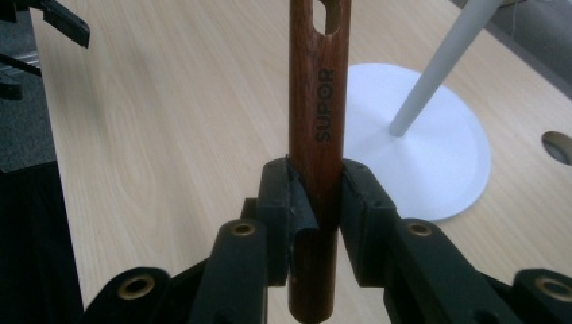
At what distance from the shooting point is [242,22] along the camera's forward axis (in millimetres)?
406

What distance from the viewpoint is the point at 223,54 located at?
14.61 inches

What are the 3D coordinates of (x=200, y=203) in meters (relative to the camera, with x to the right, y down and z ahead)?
(-0.079, 0.038, 0.271)

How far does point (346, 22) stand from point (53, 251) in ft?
1.200

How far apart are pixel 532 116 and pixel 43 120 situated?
1455 mm

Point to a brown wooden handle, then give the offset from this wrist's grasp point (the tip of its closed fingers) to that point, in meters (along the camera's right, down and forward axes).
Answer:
[317,115], offset (0.001, -0.020, -0.025)

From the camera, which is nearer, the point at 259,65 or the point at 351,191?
the point at 351,191

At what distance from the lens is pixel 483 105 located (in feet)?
1.212

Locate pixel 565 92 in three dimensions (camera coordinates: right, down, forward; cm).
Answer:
(133.0, -32.9, 138.4)

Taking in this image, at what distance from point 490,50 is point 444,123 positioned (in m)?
0.197

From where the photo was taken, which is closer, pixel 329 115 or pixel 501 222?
pixel 329 115

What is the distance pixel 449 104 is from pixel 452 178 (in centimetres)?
10.1

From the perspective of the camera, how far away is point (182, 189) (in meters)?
0.276

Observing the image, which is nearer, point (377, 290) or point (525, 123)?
point (377, 290)

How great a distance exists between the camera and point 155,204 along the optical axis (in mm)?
267

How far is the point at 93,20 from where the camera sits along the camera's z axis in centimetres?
38.1

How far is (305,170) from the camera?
0.092 meters

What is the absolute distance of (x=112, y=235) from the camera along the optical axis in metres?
0.250
